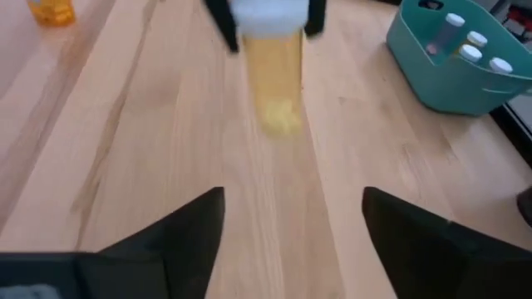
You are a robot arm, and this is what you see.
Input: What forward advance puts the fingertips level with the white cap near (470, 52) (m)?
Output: 0.281 metres.
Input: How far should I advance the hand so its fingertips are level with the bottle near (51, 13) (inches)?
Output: Something like 8.7 inches.
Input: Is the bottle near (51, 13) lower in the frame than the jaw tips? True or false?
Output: False.
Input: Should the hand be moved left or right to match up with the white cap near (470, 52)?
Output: Looks like right.
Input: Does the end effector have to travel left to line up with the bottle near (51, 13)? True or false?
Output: true
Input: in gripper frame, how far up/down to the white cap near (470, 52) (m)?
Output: Go 0.053 metres up.
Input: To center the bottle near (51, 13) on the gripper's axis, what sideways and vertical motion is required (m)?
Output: Shift 0.241 metres left and 0.092 metres up.
